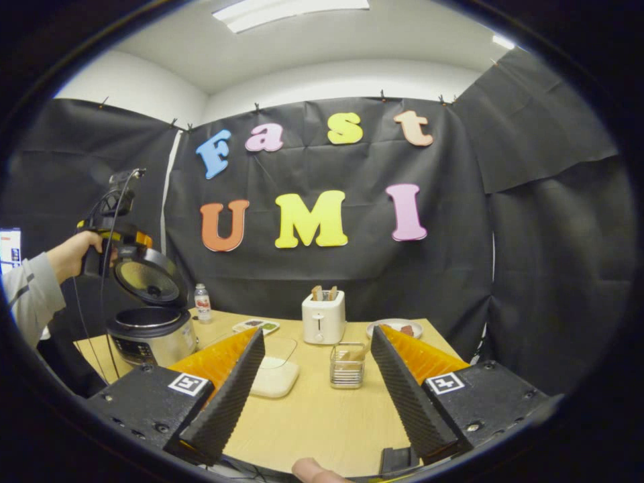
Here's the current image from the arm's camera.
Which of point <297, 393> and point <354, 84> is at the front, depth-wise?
Point <297, 393>.

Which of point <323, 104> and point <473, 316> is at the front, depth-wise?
Point <473, 316>.

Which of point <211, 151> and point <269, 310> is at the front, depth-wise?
Point <269, 310>.

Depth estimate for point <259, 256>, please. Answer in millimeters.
1048 millimetres.

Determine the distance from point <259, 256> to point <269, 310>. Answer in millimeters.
316 millimetres.

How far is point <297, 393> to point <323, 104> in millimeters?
1601 millimetres.

